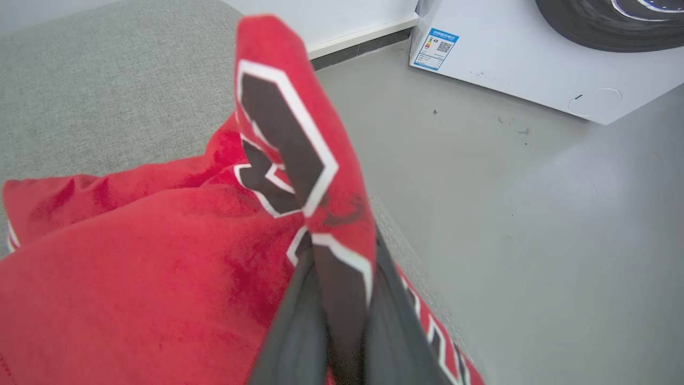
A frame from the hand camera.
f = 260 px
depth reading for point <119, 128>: 0.18 m
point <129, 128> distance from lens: 0.18 m
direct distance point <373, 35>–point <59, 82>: 0.66 m
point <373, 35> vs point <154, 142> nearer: point <154, 142>
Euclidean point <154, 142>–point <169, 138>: 0.01 m
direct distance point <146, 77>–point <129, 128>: 0.05 m
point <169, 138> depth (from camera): 0.18 m
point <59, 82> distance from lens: 0.18 m
